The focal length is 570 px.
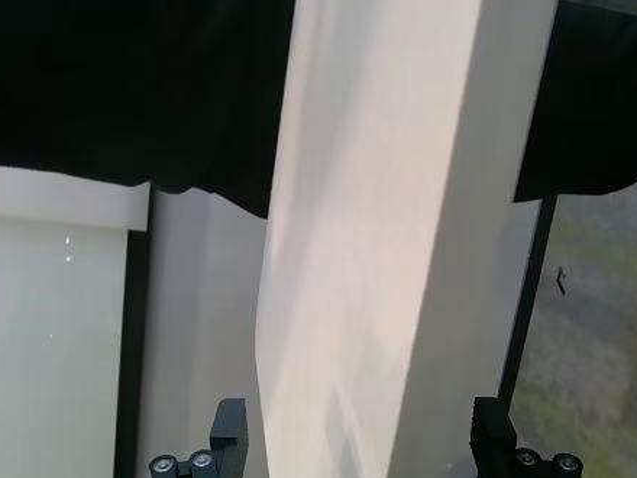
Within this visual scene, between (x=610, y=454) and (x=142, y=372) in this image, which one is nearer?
(x=610, y=454)

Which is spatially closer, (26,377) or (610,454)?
(610,454)

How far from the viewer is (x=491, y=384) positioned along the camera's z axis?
1.65 m

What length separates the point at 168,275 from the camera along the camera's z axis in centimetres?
138.3

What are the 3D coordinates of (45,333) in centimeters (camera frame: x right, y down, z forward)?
(-66.1, 23.0, 136.4)

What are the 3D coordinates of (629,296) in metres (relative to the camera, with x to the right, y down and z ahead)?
(0.660, 0.122, 1.189)

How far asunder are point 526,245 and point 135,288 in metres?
1.04

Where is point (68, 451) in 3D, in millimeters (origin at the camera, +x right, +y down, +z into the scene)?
(-646, 548, 1436)

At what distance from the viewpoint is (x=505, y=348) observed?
162.6 centimetres

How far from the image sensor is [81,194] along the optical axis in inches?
51.18

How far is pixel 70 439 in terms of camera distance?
1430 millimetres

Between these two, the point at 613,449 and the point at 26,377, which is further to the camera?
the point at 26,377

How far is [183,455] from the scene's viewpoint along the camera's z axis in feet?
4.88

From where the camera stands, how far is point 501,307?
5.246 feet

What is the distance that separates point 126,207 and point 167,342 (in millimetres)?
351

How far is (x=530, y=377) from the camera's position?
153.7 cm

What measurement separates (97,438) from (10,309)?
1.300ft

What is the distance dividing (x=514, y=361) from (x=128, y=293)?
107.5cm

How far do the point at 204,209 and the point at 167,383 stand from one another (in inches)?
18.19

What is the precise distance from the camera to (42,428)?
141.1cm

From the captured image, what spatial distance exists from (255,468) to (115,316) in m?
0.56
